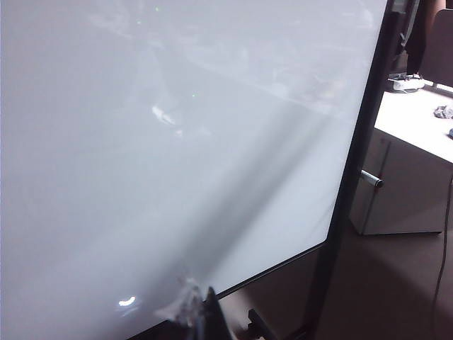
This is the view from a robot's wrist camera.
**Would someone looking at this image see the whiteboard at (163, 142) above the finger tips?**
Yes.

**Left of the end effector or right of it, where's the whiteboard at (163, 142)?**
From what I can see, left.

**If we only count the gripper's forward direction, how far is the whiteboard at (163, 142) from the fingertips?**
30cm more.

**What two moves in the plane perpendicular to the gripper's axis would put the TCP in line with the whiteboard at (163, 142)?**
You'd move 8cm to the left and 8cm down.

